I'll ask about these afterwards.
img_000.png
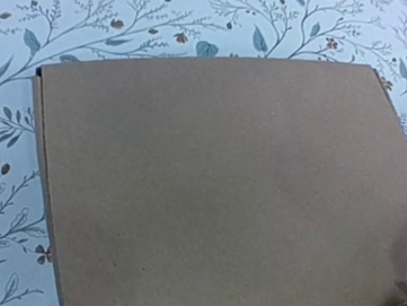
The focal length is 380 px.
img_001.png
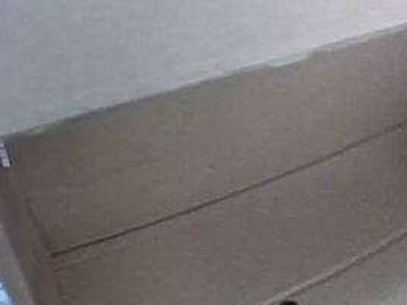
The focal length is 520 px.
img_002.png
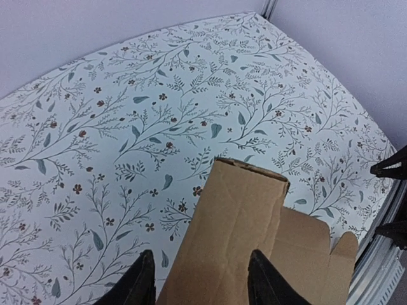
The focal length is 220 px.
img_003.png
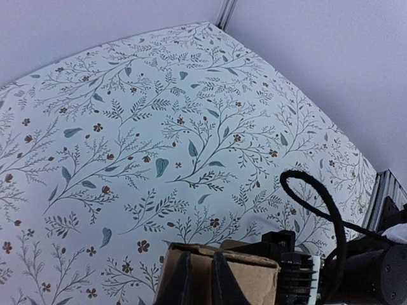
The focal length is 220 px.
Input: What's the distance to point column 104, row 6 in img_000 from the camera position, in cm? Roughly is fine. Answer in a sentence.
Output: Point column 104, row 6 in img_000 lies at roughly 32cm from the camera.
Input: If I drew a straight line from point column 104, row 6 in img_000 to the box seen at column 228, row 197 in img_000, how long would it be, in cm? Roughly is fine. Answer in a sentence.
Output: The segment joining point column 104, row 6 in img_000 and the box seen at column 228, row 197 in img_000 has a length of 21cm.
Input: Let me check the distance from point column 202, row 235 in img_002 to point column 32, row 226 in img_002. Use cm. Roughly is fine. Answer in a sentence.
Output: The Euclidean distance from point column 202, row 235 in img_002 to point column 32, row 226 in img_002 measures 32cm.
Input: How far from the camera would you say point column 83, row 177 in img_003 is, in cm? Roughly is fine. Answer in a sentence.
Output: The camera's distance to point column 83, row 177 in img_003 comes out to 28cm.
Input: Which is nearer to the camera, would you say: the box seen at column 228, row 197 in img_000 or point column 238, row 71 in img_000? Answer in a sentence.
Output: Of the box seen at column 228, row 197 in img_000 and point column 238, row 71 in img_000, the camera is closer to the box seen at column 228, row 197 in img_000.
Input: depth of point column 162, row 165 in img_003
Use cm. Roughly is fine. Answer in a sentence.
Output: The estimated depth of point column 162, row 165 in img_003 from the camera is 32cm.
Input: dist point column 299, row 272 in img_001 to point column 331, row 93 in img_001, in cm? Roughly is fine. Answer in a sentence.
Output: The Euclidean distance from point column 299, row 272 in img_001 to point column 331, row 93 in img_001 measures 9cm.
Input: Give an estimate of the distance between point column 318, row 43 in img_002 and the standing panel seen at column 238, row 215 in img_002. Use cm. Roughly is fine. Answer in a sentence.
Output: The Euclidean distance from point column 318, row 43 in img_002 to the standing panel seen at column 238, row 215 in img_002 measures 71cm.
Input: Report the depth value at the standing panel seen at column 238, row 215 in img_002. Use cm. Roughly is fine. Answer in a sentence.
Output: The z-distance from the camera to the standing panel seen at column 238, row 215 in img_002 is 15cm.
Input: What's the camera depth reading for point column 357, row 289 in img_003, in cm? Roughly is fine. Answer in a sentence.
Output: Measured from the camera, point column 357, row 289 in img_003 is 13cm away.
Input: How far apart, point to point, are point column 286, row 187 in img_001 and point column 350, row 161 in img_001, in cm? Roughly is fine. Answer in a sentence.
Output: The Euclidean distance from point column 286, row 187 in img_001 to point column 350, row 161 in img_001 measures 4cm.
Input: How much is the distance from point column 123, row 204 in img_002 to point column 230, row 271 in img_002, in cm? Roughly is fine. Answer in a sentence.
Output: The 3D distance between point column 123, row 204 in img_002 and point column 230, row 271 in img_002 comes to 23cm.
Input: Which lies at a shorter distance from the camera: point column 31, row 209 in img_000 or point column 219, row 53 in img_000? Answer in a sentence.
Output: From the camera's viewpoint, the closer of point column 31, row 209 in img_000 and point column 219, row 53 in img_000 is point column 31, row 209 in img_000.
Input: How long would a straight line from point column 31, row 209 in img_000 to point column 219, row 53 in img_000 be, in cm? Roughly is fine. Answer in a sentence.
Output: Point column 219, row 53 in img_000 lies at a distance from point column 31, row 209 in img_000 of about 20cm.
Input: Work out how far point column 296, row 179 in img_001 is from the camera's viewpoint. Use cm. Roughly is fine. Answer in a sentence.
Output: The depth of point column 296, row 179 in img_001 is 28cm.
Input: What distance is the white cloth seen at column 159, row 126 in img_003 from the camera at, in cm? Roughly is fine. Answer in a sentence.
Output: The depth of the white cloth seen at column 159, row 126 in img_003 is 36cm.
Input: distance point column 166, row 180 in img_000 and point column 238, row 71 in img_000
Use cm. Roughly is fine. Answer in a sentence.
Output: The straight-line distance between point column 166, row 180 in img_000 and point column 238, row 71 in img_000 is 9cm.
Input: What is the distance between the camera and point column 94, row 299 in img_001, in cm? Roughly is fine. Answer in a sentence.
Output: The depth of point column 94, row 299 in img_001 is 23cm.
